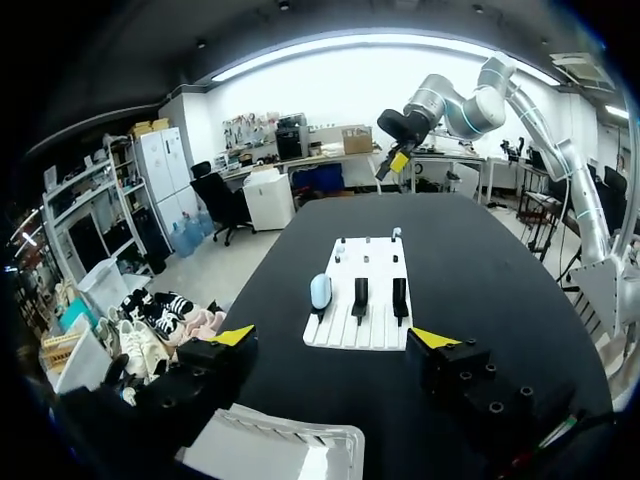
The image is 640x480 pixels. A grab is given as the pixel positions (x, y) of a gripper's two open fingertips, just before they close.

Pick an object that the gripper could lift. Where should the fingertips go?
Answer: [[385, 306], [412, 305]]

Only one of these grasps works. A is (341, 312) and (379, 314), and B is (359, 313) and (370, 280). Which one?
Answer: A

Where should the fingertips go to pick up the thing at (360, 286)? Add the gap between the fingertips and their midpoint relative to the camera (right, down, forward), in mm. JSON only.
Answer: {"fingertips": [[347, 306], [374, 306]], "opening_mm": 41, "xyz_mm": [41, 85, 319]}

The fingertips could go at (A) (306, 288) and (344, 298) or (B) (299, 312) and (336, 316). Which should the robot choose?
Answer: A

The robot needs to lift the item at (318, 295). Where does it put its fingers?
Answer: [[308, 296], [335, 298]]

